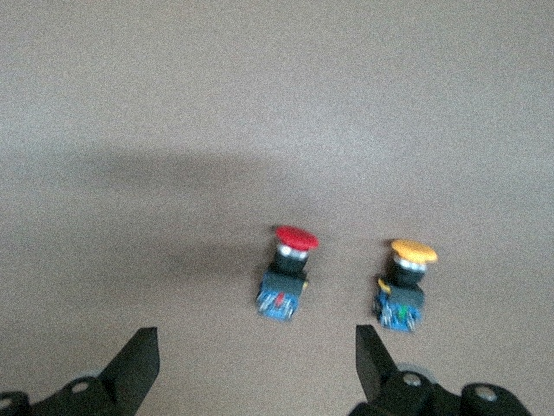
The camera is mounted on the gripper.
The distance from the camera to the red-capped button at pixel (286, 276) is 29 centimeters.
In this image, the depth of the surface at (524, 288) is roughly 33 centimeters.
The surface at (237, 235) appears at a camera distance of 30 centimeters.
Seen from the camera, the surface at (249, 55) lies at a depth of 28 centimeters.
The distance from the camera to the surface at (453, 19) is 28 centimeters.
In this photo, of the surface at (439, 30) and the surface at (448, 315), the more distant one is the surface at (448, 315).
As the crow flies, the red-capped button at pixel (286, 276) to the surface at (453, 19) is 26 centimeters.
